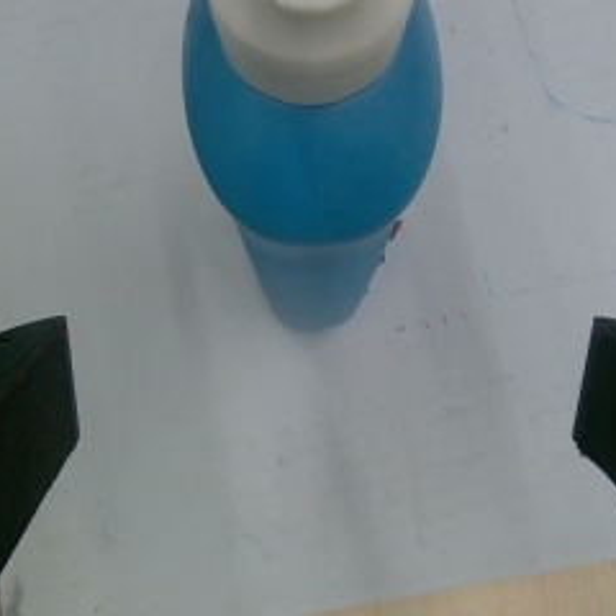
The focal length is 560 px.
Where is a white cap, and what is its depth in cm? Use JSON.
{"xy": [311, 47], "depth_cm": 8.0}
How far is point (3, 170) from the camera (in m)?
0.288
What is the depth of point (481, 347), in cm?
26.0
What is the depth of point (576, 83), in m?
0.275
